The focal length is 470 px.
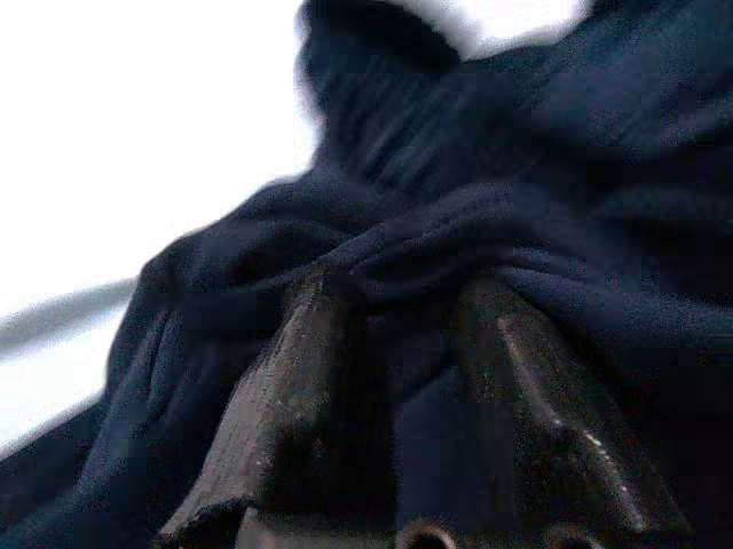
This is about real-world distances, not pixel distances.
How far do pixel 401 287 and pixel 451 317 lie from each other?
12 millimetres

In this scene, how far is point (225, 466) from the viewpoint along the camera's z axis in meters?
0.055

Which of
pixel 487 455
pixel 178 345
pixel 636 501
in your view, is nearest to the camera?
pixel 636 501

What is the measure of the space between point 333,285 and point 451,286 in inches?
1.06

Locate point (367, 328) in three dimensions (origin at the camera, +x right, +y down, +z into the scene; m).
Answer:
(0.000, 0.011, 0.087)

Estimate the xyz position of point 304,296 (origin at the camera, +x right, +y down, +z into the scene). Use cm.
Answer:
(-1.0, 0.5, 7.7)

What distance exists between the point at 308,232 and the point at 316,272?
0.078 ft

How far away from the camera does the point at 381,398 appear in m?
0.087

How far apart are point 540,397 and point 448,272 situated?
37mm

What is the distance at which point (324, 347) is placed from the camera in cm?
6.6

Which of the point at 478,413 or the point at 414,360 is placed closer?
the point at 478,413

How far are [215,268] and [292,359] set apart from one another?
0.044m

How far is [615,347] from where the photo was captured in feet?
0.239

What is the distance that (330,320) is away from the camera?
0.072 m

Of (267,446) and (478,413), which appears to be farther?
(478,413)

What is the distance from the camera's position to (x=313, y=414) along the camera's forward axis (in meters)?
0.059

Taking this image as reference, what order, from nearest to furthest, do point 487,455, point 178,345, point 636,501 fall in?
point 636,501
point 487,455
point 178,345

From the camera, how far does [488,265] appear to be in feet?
0.299

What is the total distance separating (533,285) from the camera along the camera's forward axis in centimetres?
8.1

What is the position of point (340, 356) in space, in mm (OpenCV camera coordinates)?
(-4, 13, 68)

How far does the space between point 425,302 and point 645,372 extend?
0.135 ft

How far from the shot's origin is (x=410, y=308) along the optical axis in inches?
3.89

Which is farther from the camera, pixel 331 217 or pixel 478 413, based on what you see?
pixel 331 217
